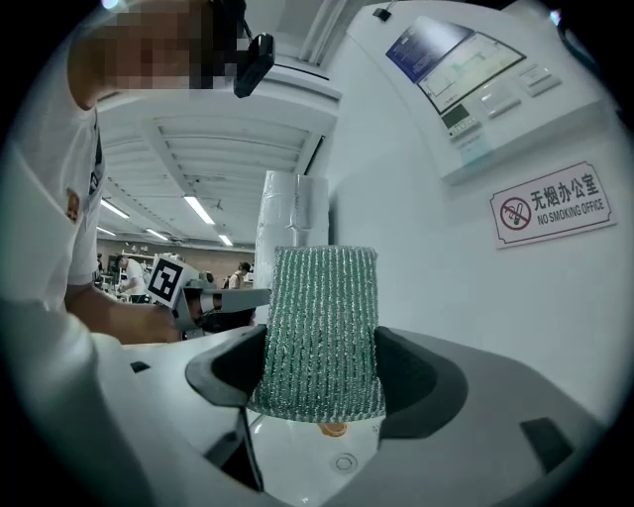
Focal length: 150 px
How far away does pixel (401, 233) sit from the point where this was shot? Give it in centimetres. No need to be exact. Format: JSON
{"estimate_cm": 44}
If I'm looking through this camera, how far away is pixel (302, 203)? Give it in centimetres. No need to be exact. Format: JSON
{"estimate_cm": 76}
Camera-to-pixel (451, 301) range? Give it in centimetres. No need to be exact. Format: JSON
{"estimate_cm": 27}
What's the distance to pixel (353, 151) from the camera position? Give it in centimetres. No need to be exact. Format: JSON
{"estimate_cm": 75}
what is distance between pixel (451, 301) and pixel (302, 203)
Give it in centimetres. No need to be exact. Format: JSON
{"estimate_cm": 73}
Kindly provide the distance between pixel (353, 151) and pixel (401, 233). Give it in centimetres. No need to be exact. Format: JSON
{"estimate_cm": 61}
